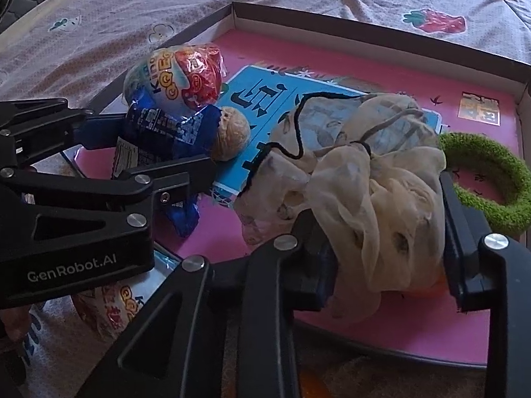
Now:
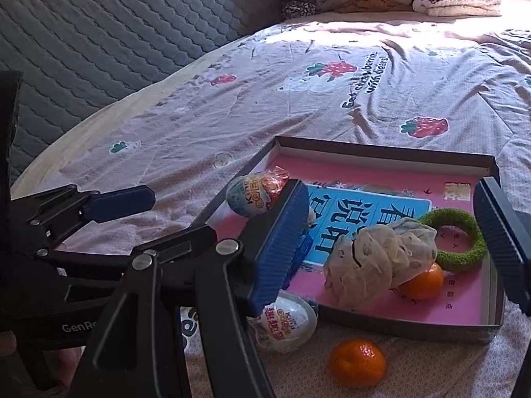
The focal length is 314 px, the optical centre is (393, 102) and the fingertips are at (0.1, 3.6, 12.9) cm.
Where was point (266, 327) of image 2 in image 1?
[103, 313]
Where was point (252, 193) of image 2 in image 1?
[161, 74]
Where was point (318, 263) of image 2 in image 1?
[237, 191]
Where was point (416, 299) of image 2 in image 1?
[404, 291]
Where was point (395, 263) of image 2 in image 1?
[378, 208]
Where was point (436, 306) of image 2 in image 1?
[439, 309]
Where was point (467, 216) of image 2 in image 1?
[504, 150]
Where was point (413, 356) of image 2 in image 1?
out of view
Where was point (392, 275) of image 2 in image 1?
[375, 230]
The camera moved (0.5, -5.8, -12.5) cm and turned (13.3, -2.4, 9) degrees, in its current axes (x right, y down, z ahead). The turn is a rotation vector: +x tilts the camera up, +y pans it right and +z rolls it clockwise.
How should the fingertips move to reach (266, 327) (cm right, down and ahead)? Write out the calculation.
Same point in image 1: (103, 313)
Lens distortion: too large to triangulate
Depth ≈ 16.1 cm
Right of the camera ≈ -8.7 cm
Down from the camera ≈ 15.4 cm
From the fingertips = (right, down, depth) − fingertips = (-8.7, 15.4, 16.1) − (0.1, 3.6, 12.9) = (-8.8, 11.8, 3.2) cm
Would the fingertips close on that exact spot? no
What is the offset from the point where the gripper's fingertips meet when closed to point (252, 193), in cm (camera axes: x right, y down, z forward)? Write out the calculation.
Same point in image 1: (161, 74)
Lens distortion: too large to triangulate
Depth ≈ 29.5 cm
Right of the camera ≈ -14.7 cm
Down from the camera ≈ 9.5 cm
From the fingertips = (right, down, depth) − fingertips = (-14.7, 9.5, 29.5) − (0.1, 3.6, 12.9) = (-14.8, 5.9, 16.6) cm
Would the fingertips close on that exact spot? no
